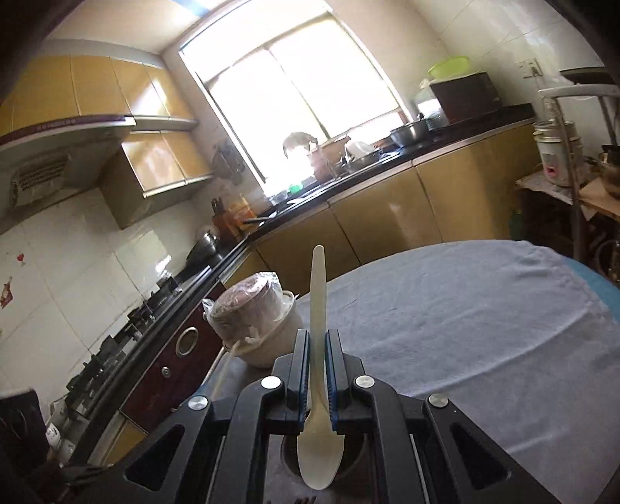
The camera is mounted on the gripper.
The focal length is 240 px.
Pixel (296, 104) is how far from the camera? Reply in plain English.
=> The picture puts pixel (296, 104) at a depth of 133.9 cm.
i need the depth for pixel (388, 235)
Reply in plain English.
=> Pixel (388, 235) sits 105.0 cm from the camera.
Checking: how far is pixel (215, 325) from my camera right now? Reply in plain English.
=> Measured from the camera, pixel (215, 325) is 42.6 cm away.
Depth reading at pixel (434, 399)? Reply in plain English.
=> Pixel (434, 399) lies at roughly 6.5 cm from the camera.
farther from camera: pixel (434, 206) or pixel (345, 90)? Reply in plain English.
=> Of pixel (434, 206) and pixel (345, 90), the camera is farther from pixel (345, 90).
